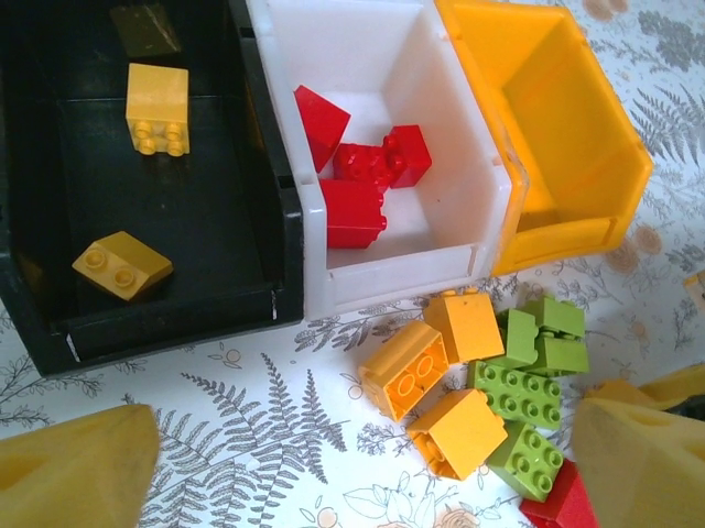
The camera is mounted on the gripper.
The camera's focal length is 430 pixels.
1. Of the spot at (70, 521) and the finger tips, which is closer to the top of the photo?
the finger tips
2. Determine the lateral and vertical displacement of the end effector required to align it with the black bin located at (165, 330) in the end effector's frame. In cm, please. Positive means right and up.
-9.1, -4.3
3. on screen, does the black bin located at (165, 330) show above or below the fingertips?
above
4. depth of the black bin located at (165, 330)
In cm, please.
20.0
